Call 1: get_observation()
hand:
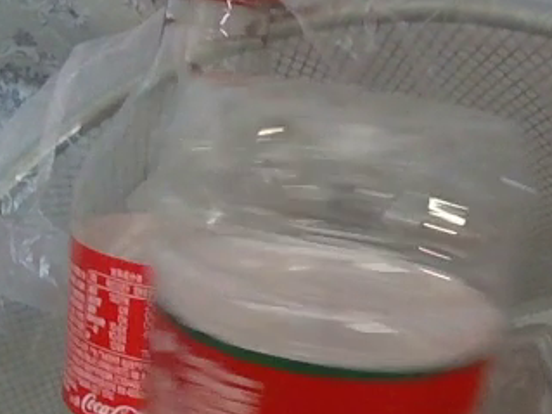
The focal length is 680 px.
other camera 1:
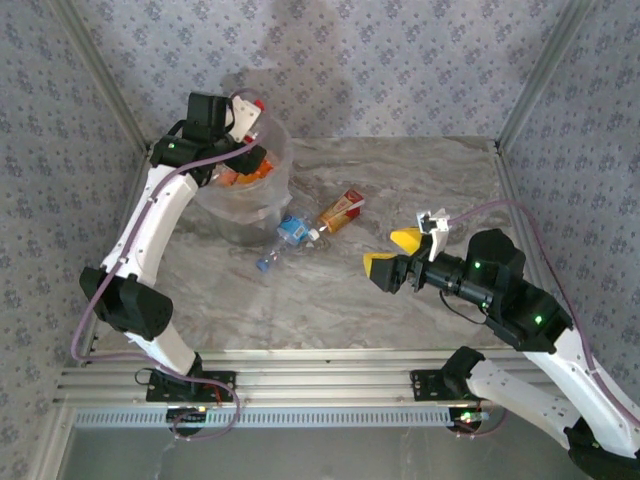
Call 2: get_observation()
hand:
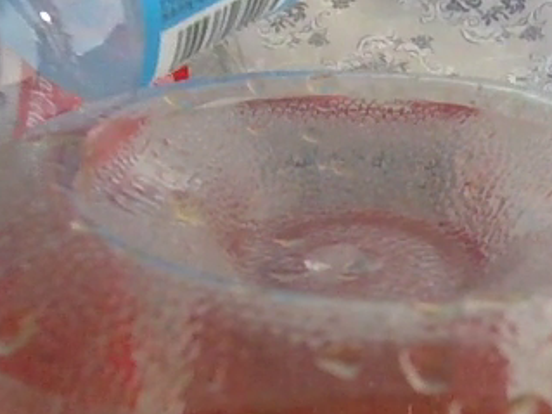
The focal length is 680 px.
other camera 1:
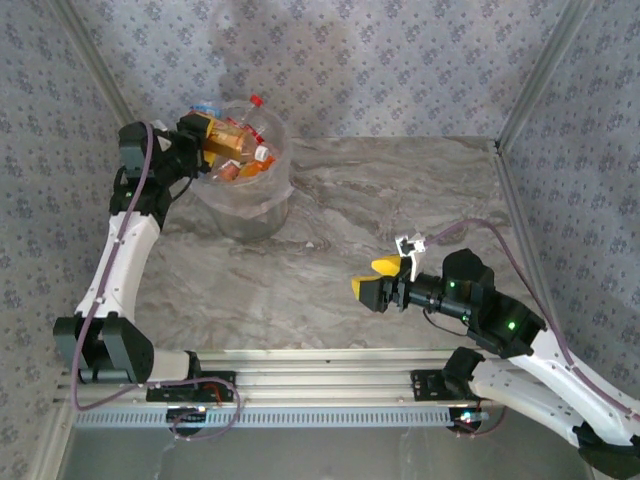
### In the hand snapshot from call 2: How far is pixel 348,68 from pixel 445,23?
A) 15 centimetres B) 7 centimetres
B

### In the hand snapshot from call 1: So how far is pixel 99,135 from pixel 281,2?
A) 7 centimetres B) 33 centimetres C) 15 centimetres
A

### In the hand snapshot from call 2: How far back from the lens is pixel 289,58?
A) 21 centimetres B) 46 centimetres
B

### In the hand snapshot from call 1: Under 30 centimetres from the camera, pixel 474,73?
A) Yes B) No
A

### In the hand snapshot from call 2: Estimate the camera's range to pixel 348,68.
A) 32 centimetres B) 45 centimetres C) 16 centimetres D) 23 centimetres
B

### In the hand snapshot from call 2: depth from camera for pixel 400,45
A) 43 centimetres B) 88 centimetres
A

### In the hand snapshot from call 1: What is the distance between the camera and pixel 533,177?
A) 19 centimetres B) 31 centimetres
A

